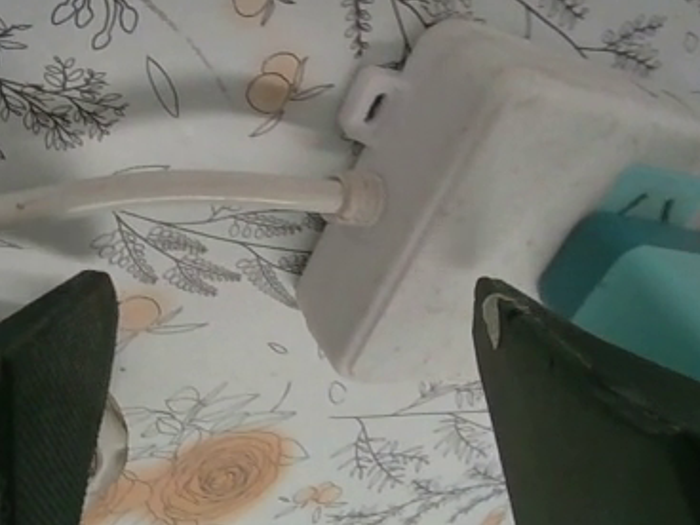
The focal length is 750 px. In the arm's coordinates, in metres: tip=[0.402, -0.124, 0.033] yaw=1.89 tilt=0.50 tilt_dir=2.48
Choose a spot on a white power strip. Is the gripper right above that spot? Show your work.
White power strip: pixel (497, 137)
Spot straight below the gripper: (248, 224)
Gap right in the picture ~ 0.038 m
Gap up in the picture ~ 0.032 m
Picture right, in the arm's axes = (cos(yaw), sin(yaw)) = (cos(1.89), sin(1.89)) = (-0.314, 0.949)
Picture up, in the arm's axes = (-sin(yaw), cos(yaw)) = (-0.949, -0.314)
Move = gap right * picture right + gap up * picture up = 0.038 * (-0.314, 0.949) + 0.032 * (-0.949, -0.314) = (-0.042, 0.026) m
Goal = tip + move = (0.402, -0.124) + (-0.042, 0.026) = (0.360, -0.098) m
Length of the move = sqrt((-0.042)**2 + 0.026**2) = 0.049 m
Lined up (within 0.02 m)? 0.049 >= 0.02, so no
